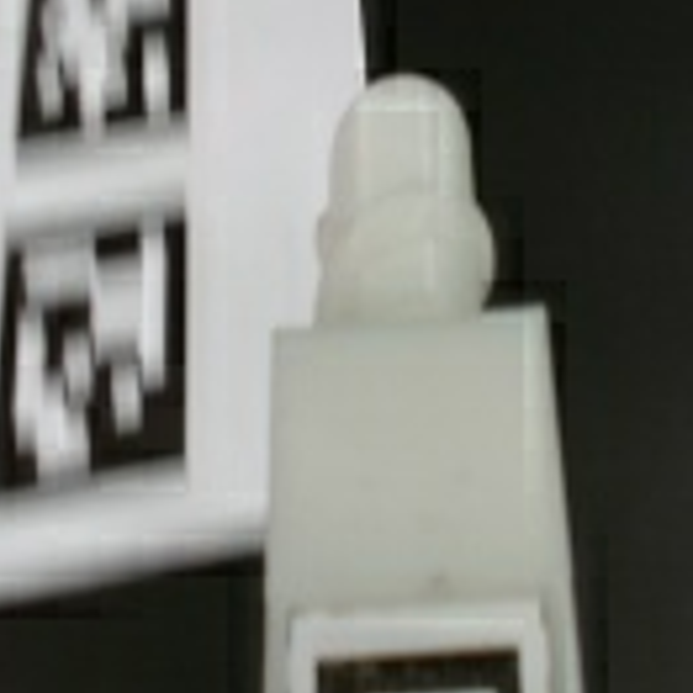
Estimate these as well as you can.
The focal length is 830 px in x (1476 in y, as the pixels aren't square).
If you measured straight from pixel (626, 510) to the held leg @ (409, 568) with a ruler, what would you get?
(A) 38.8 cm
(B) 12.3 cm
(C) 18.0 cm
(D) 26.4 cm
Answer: (B)
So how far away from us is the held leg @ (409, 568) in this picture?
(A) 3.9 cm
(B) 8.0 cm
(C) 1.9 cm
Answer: (B)
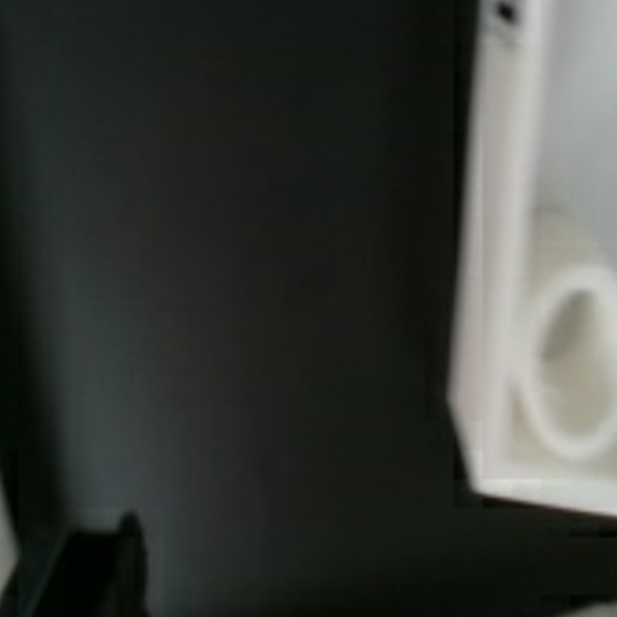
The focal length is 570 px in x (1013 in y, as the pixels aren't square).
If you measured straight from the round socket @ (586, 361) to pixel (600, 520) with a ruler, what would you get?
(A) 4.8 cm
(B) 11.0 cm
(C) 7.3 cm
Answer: (A)
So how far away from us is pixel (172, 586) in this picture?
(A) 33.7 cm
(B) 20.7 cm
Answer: (B)
